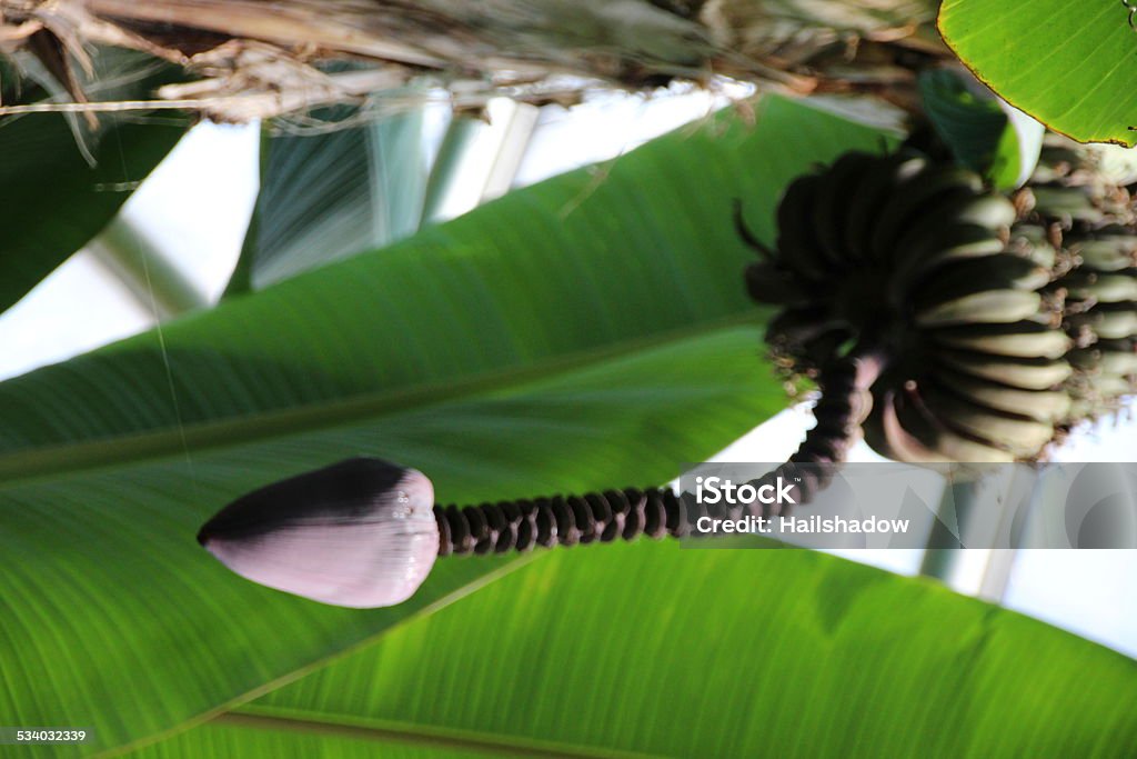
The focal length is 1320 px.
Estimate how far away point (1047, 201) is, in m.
1.136
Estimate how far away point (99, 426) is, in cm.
139.1
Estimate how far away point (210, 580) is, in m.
1.215
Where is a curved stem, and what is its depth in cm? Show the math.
Location: (670, 503)
Edges: (441, 555), (864, 411)
Size in pixels = sqrt((864 - 441)**2 + (555 - 411)**2) = 447 px
True size ~ 30.0 cm
Depth = focal length * true size / size in pixels = 1320 * 30.0 / 447 = 88.6 cm
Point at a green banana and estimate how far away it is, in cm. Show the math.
Location: (929, 435)
Edges: (881, 415), (1012, 461)
Size in pixels = sqrt((1012 - 881)**2 + (461 - 415)**2) = 139 px
True size ~ 11.7 cm
Depth = focal length * true size / size in pixels = 1320 * 11.7 / 139 = 111.1 cm
